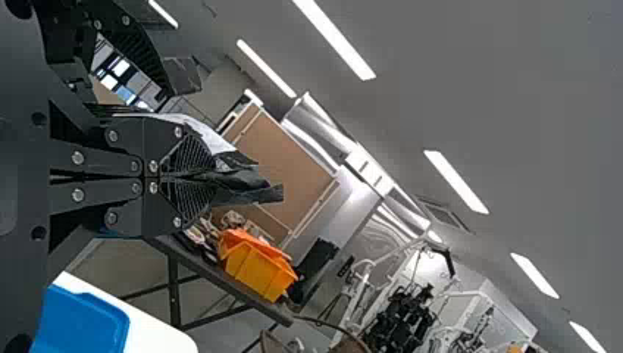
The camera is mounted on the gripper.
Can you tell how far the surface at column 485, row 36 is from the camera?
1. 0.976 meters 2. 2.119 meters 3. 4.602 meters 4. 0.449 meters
2
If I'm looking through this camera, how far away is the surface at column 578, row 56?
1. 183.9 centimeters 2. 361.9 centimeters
1
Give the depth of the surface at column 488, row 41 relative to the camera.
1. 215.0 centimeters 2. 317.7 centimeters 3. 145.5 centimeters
1
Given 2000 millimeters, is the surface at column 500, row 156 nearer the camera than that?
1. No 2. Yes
1
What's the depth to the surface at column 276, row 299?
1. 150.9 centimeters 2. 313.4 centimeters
1
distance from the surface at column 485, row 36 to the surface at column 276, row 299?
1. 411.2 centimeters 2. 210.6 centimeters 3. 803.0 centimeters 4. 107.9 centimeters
2
